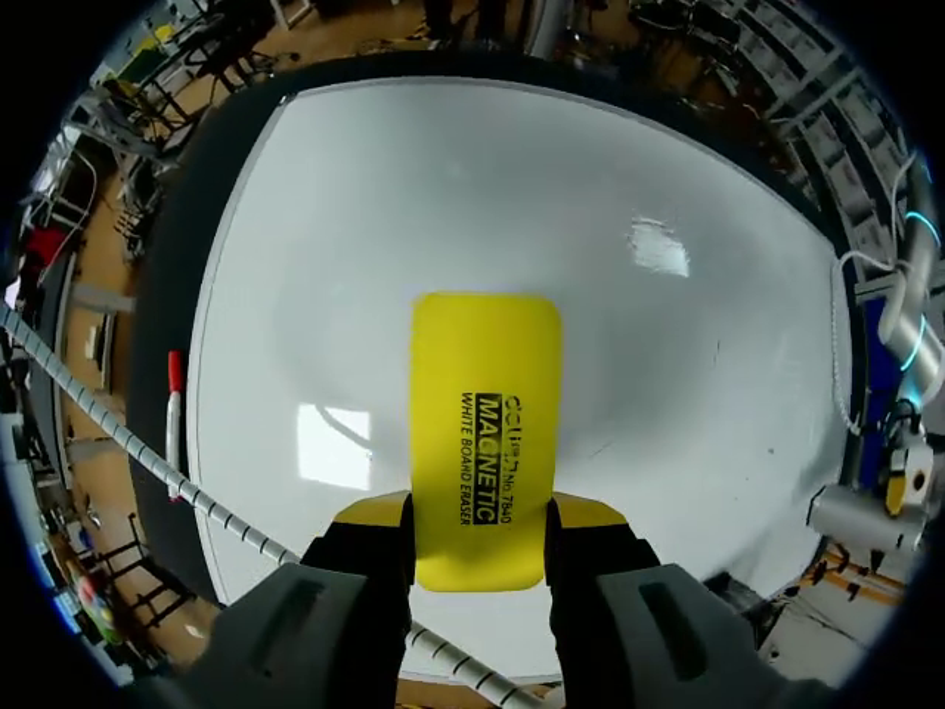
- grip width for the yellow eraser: 1.7 inches
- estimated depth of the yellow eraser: 3.5 inches
